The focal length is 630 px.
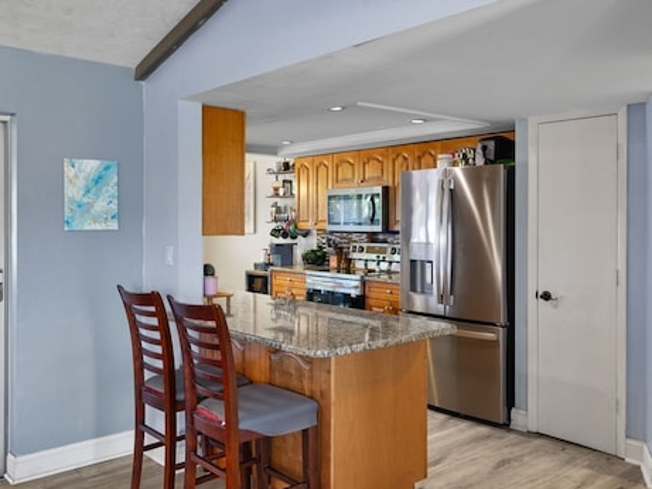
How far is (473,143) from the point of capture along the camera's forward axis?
4933 mm

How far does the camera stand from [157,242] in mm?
3710

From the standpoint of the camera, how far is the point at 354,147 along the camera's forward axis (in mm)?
5825

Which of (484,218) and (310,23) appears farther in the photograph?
(484,218)

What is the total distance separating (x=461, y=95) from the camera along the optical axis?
11.2ft

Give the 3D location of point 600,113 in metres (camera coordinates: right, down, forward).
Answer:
(1.66, -0.79, 3.76)

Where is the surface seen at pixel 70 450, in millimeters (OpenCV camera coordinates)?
(-1457, 1171, 3609)

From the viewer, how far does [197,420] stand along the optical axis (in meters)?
2.74

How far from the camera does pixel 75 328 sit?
11.8 ft

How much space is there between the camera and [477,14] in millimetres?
2072

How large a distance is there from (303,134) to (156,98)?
1.98 meters

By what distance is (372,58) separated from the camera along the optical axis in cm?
261

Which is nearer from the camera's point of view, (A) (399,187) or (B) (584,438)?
(B) (584,438)

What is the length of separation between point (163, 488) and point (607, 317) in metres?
2.73

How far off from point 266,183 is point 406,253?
315cm

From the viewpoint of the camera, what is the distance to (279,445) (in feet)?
10.1

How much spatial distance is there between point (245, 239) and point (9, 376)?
418 centimetres

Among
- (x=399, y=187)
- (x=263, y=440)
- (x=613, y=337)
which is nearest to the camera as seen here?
(x=263, y=440)

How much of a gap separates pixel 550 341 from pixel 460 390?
78 centimetres

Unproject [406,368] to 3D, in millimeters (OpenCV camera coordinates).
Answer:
(396, 607, 3081)

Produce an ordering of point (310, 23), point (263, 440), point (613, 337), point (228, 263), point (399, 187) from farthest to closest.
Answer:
point (228, 263)
point (399, 187)
point (613, 337)
point (263, 440)
point (310, 23)

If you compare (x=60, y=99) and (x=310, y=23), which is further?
(x=60, y=99)

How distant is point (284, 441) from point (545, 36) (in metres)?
2.13
